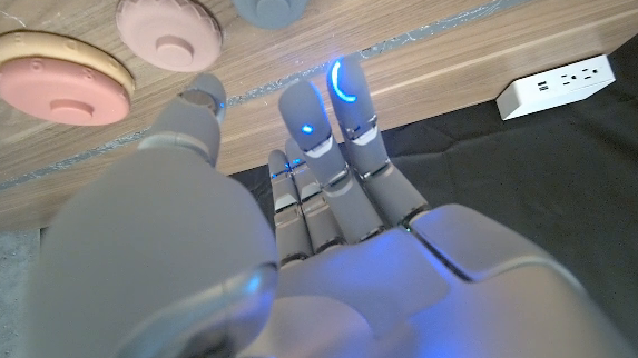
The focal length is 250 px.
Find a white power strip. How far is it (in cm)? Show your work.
Pixel: (559, 87)
Edge pixels: (550, 70), (560, 105)
Apparent size = sqrt((560 - 550)^2 + (105 - 70)^2) = 36 px
Physical size: about 6.5 cm
Distance = focal length * physical size / apparent size = 250 * 6.5 / 36 = 45.1 cm
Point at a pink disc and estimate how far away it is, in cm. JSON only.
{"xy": [52, 88], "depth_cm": 20.3}
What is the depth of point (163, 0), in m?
0.180
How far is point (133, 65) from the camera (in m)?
0.243
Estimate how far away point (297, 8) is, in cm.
19.6
